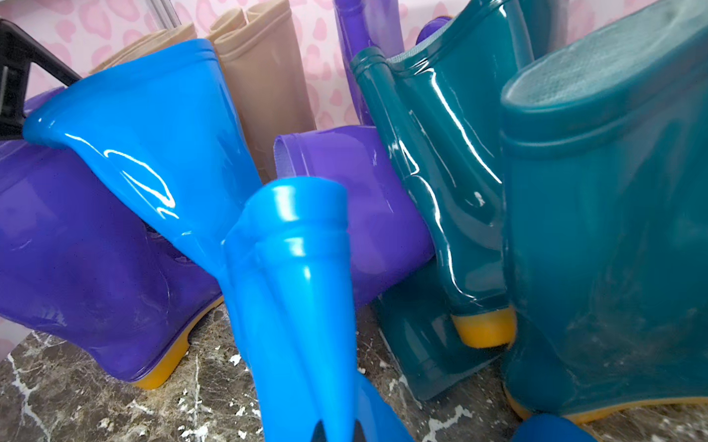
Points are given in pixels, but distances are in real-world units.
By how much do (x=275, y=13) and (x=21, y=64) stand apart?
0.950ft

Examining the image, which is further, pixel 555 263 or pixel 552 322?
pixel 552 322

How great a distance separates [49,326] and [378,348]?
333 mm

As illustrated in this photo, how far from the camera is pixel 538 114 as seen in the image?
12.0 cm

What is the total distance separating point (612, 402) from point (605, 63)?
0.248 meters

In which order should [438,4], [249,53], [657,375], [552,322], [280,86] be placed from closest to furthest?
[552,322] → [657,375] → [249,53] → [280,86] → [438,4]

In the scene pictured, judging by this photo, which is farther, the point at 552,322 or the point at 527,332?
the point at 527,332

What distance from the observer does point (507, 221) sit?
158 mm

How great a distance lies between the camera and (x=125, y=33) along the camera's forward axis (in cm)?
71.0

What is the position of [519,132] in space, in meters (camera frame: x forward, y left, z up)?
(0.127, -0.059, 0.029)

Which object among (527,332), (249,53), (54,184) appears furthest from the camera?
(249,53)

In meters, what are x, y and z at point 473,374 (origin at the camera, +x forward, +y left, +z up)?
(0.324, -0.116, -0.141)

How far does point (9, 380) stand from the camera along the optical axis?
0.453 metres

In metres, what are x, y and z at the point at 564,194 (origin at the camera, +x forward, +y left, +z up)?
(0.136, -0.081, 0.009)

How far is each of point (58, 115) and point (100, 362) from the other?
0.271 m

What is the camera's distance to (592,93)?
0.114m

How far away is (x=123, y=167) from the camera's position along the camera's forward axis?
8.61 inches

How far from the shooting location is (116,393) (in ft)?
1.301

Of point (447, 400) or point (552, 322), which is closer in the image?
point (552, 322)

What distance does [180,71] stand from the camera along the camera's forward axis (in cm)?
25.2

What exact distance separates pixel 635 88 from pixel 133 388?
1.724 feet

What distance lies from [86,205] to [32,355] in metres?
0.371

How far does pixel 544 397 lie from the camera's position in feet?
0.831
